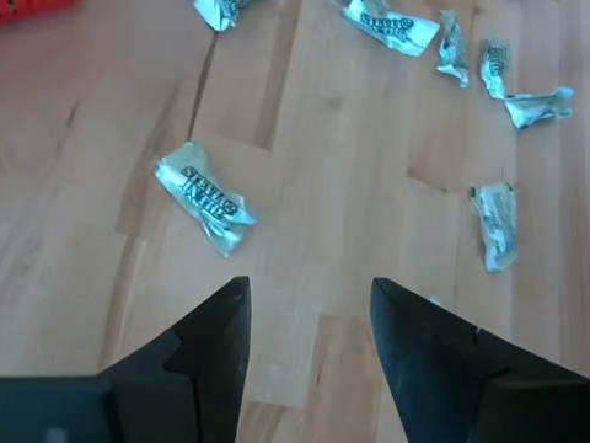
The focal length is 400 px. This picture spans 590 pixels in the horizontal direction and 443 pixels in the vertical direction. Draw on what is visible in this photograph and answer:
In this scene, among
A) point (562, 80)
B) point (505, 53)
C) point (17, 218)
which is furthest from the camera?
point (562, 80)

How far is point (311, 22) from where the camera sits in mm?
248

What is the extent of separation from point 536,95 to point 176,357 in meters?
0.328

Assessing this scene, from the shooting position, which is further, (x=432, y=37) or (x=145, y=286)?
(x=432, y=37)

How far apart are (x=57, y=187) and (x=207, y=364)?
154 millimetres

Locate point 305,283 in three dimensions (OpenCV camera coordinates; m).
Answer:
(0.005, 0.033, 0.212)

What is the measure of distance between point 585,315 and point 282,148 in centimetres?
24.5

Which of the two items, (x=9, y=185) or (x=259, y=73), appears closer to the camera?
(x=9, y=185)

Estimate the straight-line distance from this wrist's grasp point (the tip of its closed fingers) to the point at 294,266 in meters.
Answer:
0.102

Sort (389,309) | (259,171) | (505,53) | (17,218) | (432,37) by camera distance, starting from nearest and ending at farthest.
(389,309) < (17,218) < (259,171) < (432,37) < (505,53)

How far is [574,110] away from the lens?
32.7 centimetres

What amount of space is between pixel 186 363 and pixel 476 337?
0.165 ft

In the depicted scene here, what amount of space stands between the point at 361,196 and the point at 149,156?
4.73 inches

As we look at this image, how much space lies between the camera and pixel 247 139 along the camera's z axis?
0.709 ft

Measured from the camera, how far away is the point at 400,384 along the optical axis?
0.087 meters

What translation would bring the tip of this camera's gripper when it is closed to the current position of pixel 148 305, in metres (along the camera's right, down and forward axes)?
(-0.073, 0.019, 0.071)

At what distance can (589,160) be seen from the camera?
321mm

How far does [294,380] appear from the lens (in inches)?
7.86

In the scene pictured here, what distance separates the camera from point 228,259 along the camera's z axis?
0.199 meters

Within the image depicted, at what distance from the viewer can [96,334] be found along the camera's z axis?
171 millimetres

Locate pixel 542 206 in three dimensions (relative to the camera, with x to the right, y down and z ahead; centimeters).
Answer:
(17.7, -1.1, 29.1)

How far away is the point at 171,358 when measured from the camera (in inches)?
2.44

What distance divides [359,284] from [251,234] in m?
0.068

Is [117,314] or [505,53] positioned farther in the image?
[505,53]

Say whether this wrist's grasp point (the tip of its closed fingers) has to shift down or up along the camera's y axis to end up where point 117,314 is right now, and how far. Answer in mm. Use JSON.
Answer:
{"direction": "down", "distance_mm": 22}

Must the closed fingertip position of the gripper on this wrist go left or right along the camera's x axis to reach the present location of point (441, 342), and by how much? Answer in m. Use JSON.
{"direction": "right", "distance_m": 0.021}

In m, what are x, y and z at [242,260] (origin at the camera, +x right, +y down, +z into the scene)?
(-0.027, 0.020, 0.202)
